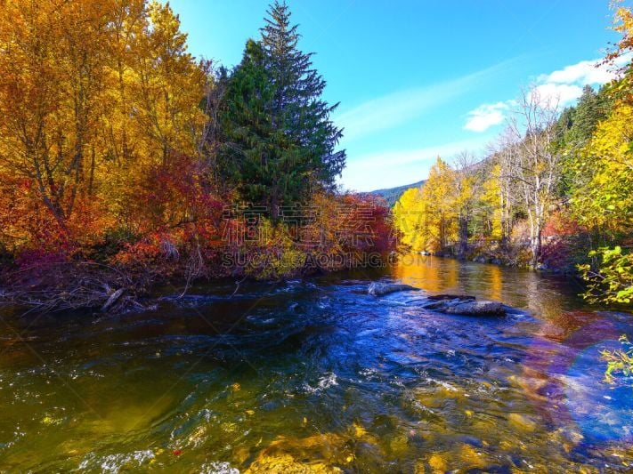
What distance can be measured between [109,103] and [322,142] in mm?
14715

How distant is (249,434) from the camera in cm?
444

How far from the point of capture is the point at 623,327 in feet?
28.7

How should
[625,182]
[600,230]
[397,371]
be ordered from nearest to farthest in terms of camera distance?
[625,182]
[397,371]
[600,230]

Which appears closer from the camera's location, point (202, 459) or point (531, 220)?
point (202, 459)

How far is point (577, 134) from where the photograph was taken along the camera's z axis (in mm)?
37617

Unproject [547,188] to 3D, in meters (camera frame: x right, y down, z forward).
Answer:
(19.16, -3.97, 23.69)

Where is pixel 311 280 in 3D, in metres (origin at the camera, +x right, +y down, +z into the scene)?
(-0.31, 2.81, 19.01)

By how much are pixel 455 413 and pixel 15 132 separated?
1587 centimetres

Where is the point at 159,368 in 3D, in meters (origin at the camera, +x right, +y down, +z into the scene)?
(-3.49, 2.95, 6.72)

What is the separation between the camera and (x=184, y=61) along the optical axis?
17.9 m

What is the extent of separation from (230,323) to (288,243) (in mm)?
9684

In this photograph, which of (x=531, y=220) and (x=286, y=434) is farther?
(x=531, y=220)

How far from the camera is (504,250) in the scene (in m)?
30.3

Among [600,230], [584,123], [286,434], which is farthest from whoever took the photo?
[584,123]

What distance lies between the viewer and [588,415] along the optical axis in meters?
4.68

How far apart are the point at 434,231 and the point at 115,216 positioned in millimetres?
42719

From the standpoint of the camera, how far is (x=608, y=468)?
3586 millimetres

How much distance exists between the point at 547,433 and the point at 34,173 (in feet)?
55.2

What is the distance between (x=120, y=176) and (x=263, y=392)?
14921 millimetres

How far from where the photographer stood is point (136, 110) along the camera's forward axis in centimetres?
1742

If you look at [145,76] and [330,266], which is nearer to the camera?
[145,76]

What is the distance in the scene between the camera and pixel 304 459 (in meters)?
3.86
